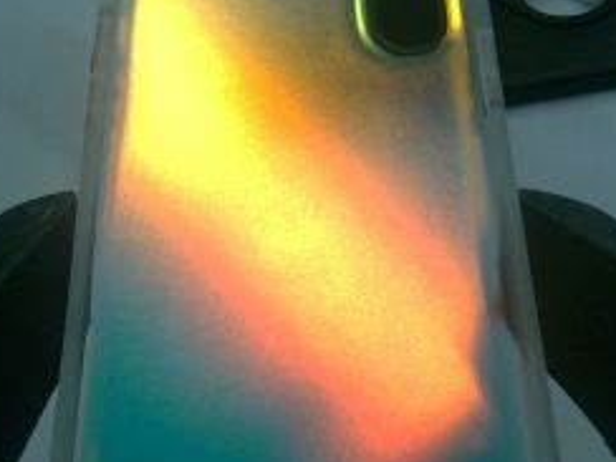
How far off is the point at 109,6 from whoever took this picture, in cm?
8.9 cm
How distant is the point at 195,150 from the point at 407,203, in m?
0.032 m
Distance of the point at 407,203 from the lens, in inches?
3.1 in
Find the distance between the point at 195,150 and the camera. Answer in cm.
8.1 cm
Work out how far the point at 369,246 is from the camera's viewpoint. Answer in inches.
3.0 in
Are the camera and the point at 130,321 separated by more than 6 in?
No
